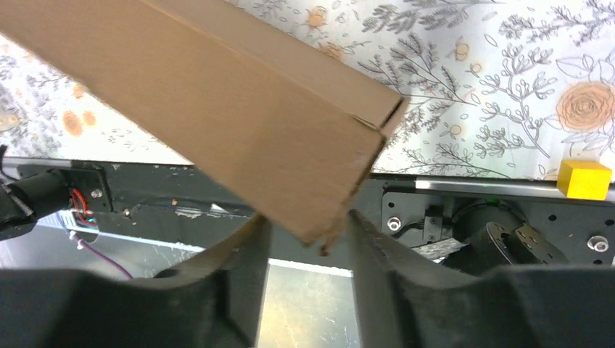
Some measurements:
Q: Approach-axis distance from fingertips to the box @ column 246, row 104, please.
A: 31 millimetres
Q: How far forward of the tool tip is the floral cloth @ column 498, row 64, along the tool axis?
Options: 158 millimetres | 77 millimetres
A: 158 millimetres
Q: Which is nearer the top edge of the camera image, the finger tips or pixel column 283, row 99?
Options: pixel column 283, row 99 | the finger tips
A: pixel column 283, row 99
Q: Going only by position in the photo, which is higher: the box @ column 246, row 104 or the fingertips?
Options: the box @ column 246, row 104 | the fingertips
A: the box @ column 246, row 104
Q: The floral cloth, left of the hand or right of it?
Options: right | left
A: right
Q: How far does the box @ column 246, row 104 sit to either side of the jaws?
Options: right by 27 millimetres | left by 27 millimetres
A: left by 27 millimetres
